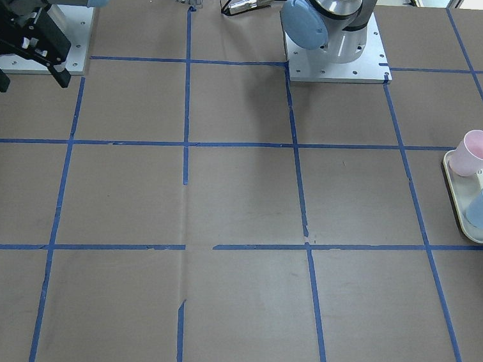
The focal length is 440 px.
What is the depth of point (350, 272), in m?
0.841
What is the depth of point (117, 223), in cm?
87.3
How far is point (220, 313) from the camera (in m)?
0.795
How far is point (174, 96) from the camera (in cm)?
103.5
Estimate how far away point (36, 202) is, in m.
0.887
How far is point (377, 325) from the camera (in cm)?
79.7
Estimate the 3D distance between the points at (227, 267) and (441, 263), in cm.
41.7
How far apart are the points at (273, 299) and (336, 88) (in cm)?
54.5
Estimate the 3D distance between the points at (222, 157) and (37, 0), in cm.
51.9
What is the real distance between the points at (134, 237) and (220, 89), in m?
0.410
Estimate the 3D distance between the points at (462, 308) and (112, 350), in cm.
63.6
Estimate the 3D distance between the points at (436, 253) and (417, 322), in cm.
14.7
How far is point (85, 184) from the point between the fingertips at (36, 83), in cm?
35.8
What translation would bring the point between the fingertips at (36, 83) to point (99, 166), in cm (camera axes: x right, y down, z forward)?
-1.3, 9.5, 35.7
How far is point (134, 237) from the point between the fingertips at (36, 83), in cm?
37.5
